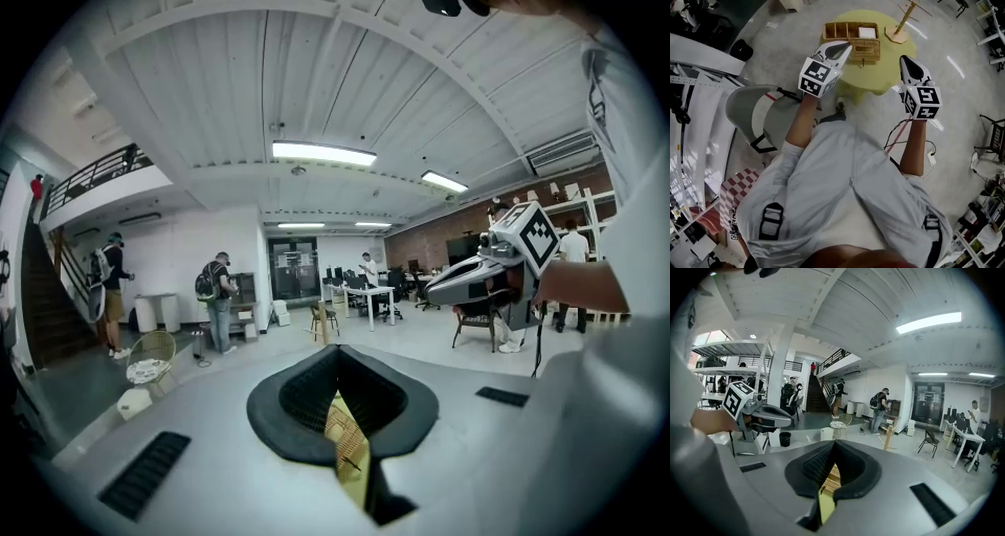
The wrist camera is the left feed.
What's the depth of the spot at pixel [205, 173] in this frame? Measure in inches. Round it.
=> around 68 inches
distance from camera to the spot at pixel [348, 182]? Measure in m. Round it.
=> around 2.88 meters
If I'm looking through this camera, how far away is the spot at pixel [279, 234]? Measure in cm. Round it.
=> around 497 centimeters
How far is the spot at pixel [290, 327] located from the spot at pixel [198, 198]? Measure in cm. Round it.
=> around 320 centimeters
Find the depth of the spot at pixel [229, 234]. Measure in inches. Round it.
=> around 114 inches
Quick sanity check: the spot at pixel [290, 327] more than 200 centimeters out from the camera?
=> yes
